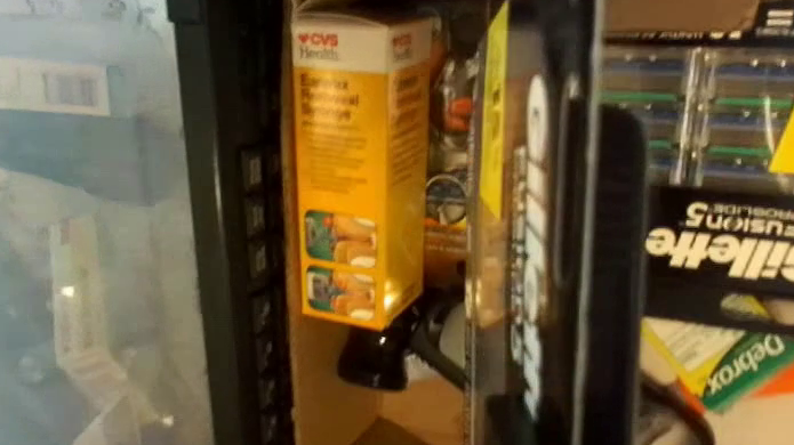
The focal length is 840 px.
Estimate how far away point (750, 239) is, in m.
0.340
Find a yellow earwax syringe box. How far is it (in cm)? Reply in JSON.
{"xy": [361, 51], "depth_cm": 32.6}
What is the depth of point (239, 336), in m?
0.368
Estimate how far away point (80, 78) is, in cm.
42.0
